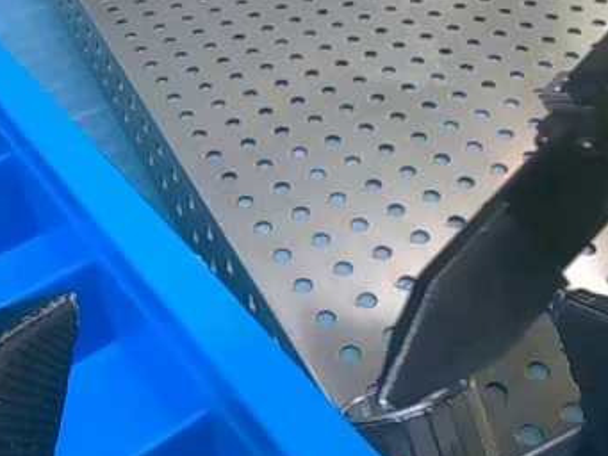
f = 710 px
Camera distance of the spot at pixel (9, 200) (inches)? 8.5in or so.
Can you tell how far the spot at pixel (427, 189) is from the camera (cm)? Looks like 26.1cm.
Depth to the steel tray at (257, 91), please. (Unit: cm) The steel tray at (257, 91) sits about 30.7cm away.
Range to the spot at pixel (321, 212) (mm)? Its depth is about 253mm.
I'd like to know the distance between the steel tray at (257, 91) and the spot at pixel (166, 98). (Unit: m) Somewhere around 0.040m.
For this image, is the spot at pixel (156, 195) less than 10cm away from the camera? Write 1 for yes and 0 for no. 0
